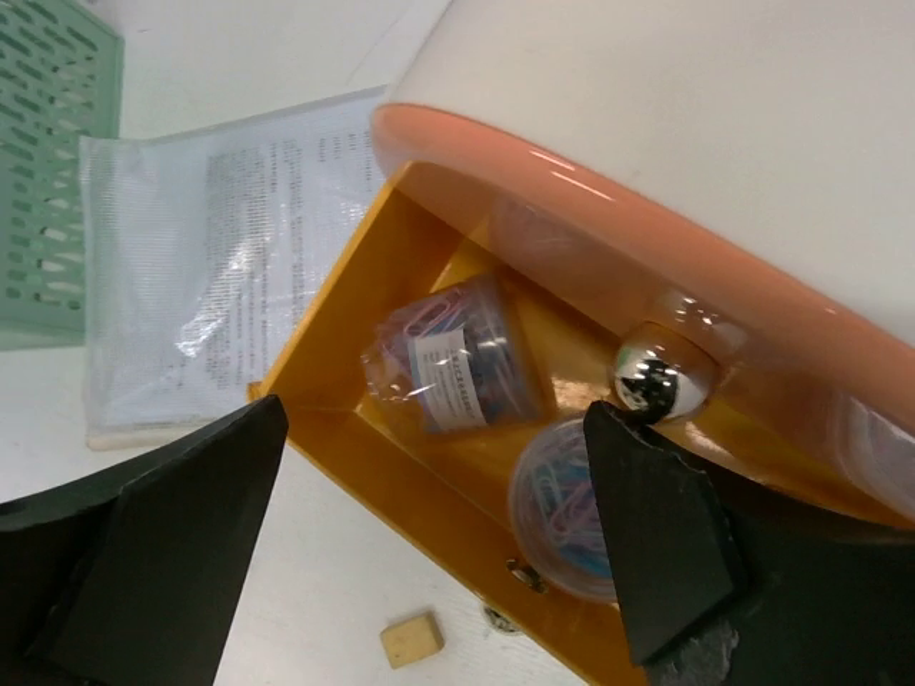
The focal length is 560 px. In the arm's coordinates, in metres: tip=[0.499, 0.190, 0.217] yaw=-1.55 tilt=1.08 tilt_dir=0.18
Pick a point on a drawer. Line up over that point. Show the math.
Drawer: pixel (439, 492)
Going straight down, the gripper lands at: (502, 426)
Error right in the picture ≈ -0.024 m
Error up in the picture ≈ -0.027 m
Picture right, in the arm's axes = (cos(yaw), sin(yaw)) = (cos(-1.55), sin(-1.55)) = (0.021, -1.000)
Picture up, in the arm's axes = (-sin(yaw), cos(yaw)) = (1.000, 0.021)
Move = error right * picture right + error up * picture up = -0.024 * (0.021, -1.000) + (-0.027) * (1.000, 0.021) = (-0.028, 0.023) m
Target = tip + move = (0.499, 0.190) + (-0.028, 0.023) = (0.471, 0.213) m
Length of the move = sqrt((-0.028)^2 + 0.023^2) = 0.036 m
Lined up before the move (within 0.02 m)? 0.036 >= 0.02, so no
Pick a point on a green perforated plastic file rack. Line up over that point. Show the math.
Green perforated plastic file rack: pixel (62, 56)
Going straight down, the gripper lands at: (502, 426)
Error right in the picture ≈ -0.333 m
Error up in the picture ≈ 0.270 m
Picture right, in the arm's axes = (cos(yaw), sin(yaw)) = (cos(-1.55), sin(-1.55)) = (0.021, -1.000)
Picture up, in the arm's axes = (-sin(yaw), cos(yaw)) = (1.000, 0.021)
Move = error right * picture right + error up * picture up = -0.333 * (0.021, -1.000) + 0.270 * (1.000, 0.021) = (0.263, 0.339) m
Target = tip + move = (0.499, 0.190) + (0.263, 0.339) = (0.762, 0.529) m
Length of the move = sqrt(0.263^2 + 0.339^2) = 0.429 m
Lined up before the move (within 0.02 m)? 0.429 >= 0.02, so no
